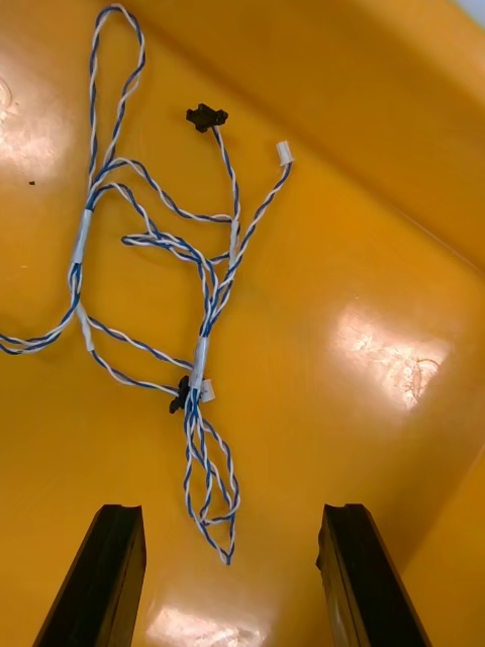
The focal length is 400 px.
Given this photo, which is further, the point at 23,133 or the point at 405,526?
the point at 405,526

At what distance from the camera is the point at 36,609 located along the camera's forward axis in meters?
0.163

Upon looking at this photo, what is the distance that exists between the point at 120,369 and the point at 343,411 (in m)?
0.096

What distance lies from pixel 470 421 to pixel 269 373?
0.331ft

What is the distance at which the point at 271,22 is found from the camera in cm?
11.3

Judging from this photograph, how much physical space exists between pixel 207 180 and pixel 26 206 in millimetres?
67

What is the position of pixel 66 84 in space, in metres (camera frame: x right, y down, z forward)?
(-0.061, -0.086, 0.143)

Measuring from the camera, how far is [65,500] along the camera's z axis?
0.160 metres

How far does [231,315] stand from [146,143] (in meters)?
0.073

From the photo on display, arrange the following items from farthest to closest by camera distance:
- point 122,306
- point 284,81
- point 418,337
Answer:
point 418,337 → point 122,306 → point 284,81

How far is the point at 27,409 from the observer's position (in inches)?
6.02

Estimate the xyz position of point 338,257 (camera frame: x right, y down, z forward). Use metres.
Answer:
(0.044, -0.027, 0.166)

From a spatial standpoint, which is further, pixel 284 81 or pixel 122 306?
pixel 122 306

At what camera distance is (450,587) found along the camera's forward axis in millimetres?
167

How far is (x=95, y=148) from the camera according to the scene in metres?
0.146

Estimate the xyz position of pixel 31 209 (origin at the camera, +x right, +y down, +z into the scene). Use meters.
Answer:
(-0.074, -0.042, 0.145)

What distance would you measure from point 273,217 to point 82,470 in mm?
127

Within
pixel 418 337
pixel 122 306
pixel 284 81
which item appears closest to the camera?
pixel 284 81

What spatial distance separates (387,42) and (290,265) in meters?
0.081

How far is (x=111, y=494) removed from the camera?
6.39 inches

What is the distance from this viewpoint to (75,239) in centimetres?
14.9

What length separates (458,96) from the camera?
10.2 centimetres

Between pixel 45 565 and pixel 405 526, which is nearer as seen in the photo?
pixel 45 565
